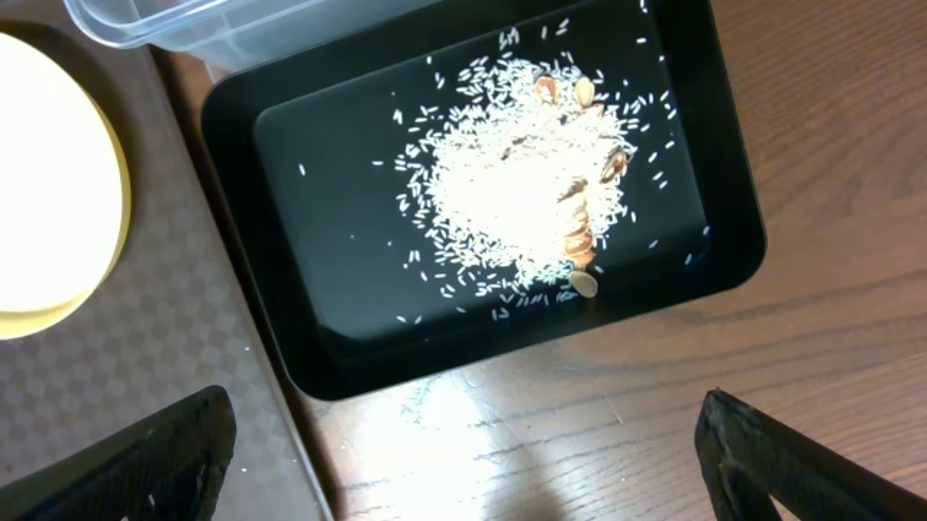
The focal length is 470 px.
Teleop check: in the wrist view, should I jog up or down to line up with the black tray at pixel column 297, row 125, and how far? 26 mm up
What's the along-axis gap between the gripper tips and the black tray at pixel column 297, row 125? 223 mm
how far left or right do the fingers have to go to be in line with the black tray at pixel column 297, row 125 101 mm left
